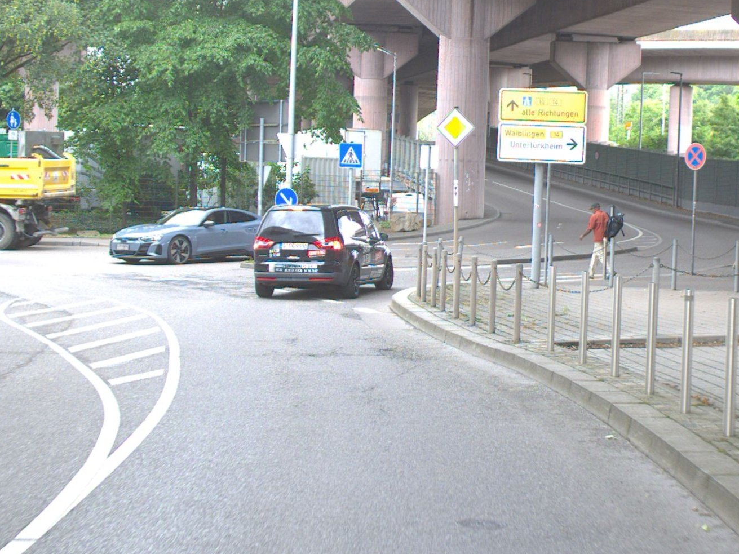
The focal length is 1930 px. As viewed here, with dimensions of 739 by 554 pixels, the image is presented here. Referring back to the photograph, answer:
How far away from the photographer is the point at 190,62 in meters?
59.9

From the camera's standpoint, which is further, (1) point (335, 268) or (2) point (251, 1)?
(2) point (251, 1)

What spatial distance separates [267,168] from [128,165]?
261 inches

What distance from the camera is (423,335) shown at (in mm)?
25806

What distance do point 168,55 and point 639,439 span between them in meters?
47.8

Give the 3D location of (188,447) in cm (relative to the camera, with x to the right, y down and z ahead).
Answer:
(-124, 116, 1327)

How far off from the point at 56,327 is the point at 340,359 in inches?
242

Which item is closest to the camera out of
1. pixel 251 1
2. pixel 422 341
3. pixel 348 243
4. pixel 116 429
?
pixel 116 429

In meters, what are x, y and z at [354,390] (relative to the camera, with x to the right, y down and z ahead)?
(-0.14, 1.03, 17.70)

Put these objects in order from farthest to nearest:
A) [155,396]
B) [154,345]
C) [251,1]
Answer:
[251,1]
[154,345]
[155,396]

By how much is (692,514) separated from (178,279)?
29.7 metres

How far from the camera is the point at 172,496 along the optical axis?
1097cm

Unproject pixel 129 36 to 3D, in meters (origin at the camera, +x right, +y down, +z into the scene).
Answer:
(-7.67, -7.64, 62.01)

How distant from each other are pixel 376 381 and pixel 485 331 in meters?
5.38

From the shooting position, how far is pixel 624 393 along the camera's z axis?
1598 cm

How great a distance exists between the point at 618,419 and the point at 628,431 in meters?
0.50

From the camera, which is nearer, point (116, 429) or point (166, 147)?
point (116, 429)

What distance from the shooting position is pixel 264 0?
61.3 m

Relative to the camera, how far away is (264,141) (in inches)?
2475

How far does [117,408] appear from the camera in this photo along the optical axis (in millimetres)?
15599

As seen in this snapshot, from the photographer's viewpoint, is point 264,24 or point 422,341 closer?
point 422,341

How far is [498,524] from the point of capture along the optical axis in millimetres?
10137

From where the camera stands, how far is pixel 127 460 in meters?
12.5
